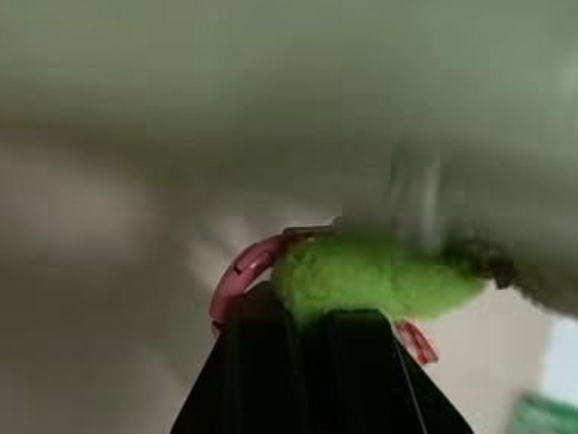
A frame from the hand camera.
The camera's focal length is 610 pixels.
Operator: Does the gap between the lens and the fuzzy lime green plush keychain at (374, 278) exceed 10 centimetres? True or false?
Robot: false
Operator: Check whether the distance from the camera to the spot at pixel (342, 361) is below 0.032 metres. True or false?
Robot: false
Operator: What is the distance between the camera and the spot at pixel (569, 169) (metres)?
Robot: Relative to the camera, the spot at pixel (569, 169) sits at a depth of 0.084 metres.
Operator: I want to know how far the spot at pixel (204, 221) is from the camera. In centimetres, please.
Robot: The spot at pixel (204, 221) appears at a camera distance of 11.2 centimetres.
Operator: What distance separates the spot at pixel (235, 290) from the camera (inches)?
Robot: The spot at pixel (235, 290) sits 3.1 inches from the camera.
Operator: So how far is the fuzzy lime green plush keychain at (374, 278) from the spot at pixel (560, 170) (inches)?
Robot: In the real scene, the fuzzy lime green plush keychain at (374, 278) and the spot at pixel (560, 170) are separated by 1.2 inches, point to point.
